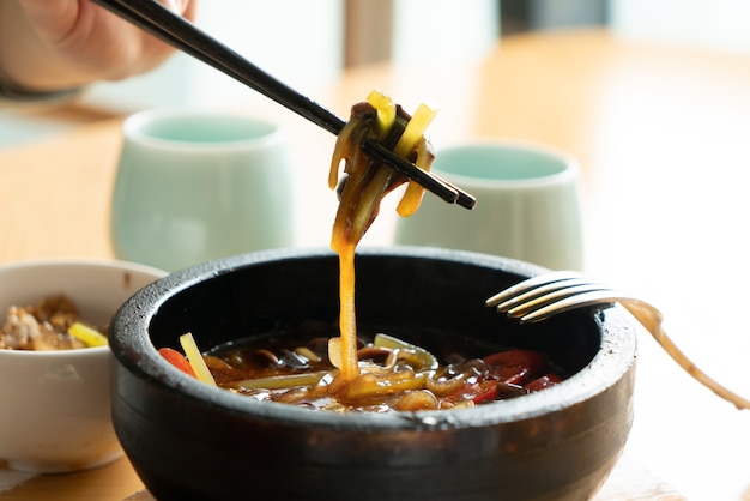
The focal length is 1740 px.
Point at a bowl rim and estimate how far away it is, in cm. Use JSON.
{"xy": [294, 415], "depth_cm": 54.5}
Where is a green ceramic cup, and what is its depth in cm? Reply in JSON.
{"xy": [506, 205], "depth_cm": 77.3}
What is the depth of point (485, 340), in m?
0.696
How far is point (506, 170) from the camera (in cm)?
86.3
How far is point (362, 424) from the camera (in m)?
0.541
